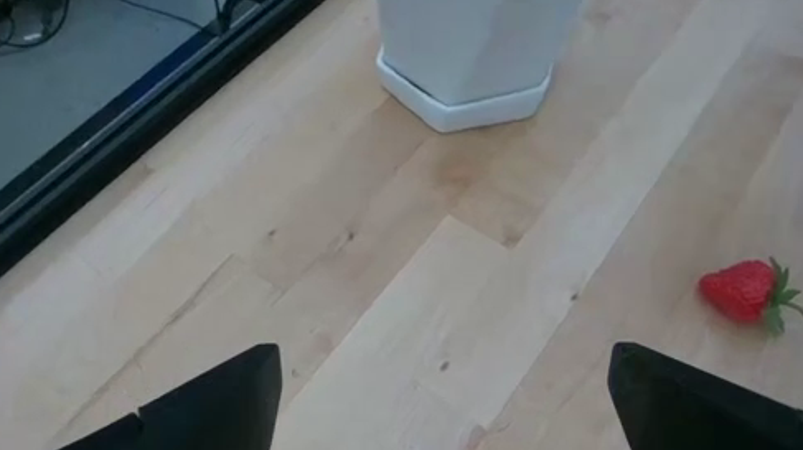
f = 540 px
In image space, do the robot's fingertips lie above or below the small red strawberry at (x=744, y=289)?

Below.

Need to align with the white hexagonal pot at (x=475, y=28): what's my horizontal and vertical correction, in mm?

Right: 30 mm / up: 85 mm.

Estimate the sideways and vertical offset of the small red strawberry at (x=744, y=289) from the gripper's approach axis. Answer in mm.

Right: 170 mm / down: 45 mm.

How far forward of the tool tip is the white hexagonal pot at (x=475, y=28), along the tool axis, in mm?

225 mm.

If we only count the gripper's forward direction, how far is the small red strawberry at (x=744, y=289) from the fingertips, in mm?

165 mm.

